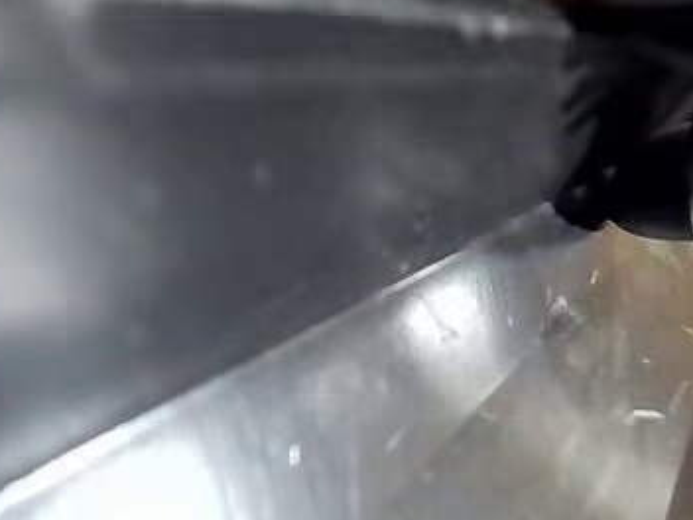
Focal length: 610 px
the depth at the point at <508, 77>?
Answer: About 0.089 metres.
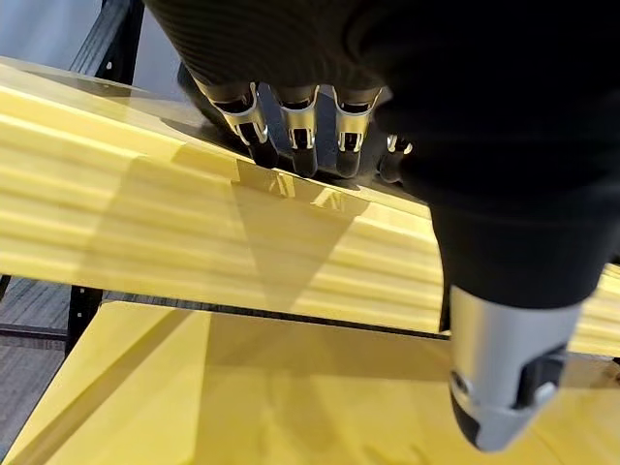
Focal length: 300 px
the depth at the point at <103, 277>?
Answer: About 0.118 metres.
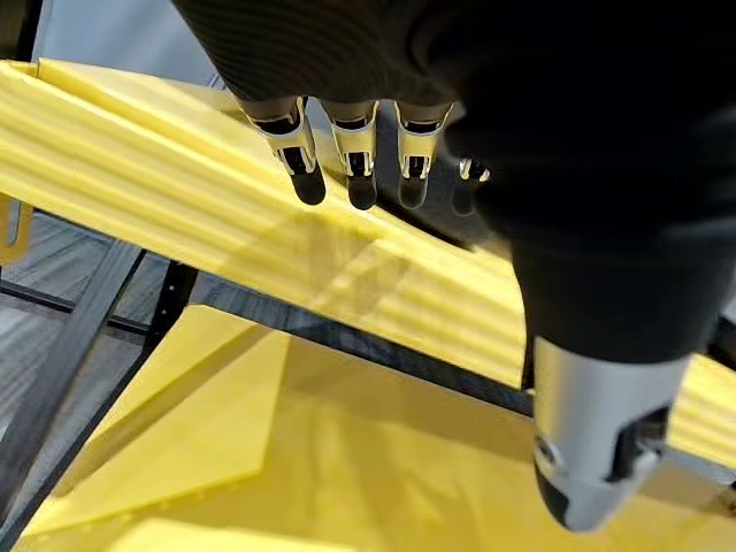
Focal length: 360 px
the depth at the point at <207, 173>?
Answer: About 0.142 metres.
